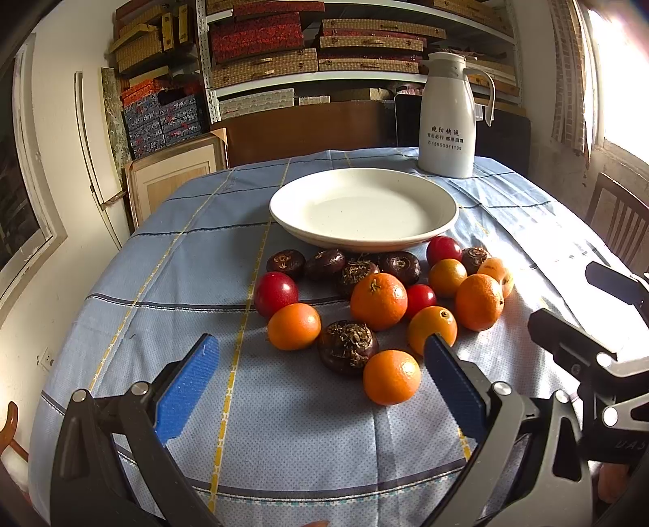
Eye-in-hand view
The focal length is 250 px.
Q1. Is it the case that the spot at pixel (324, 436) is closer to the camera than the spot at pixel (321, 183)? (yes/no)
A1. yes

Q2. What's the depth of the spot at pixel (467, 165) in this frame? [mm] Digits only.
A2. 450

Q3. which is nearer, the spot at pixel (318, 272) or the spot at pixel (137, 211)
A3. spot at pixel (318, 272)

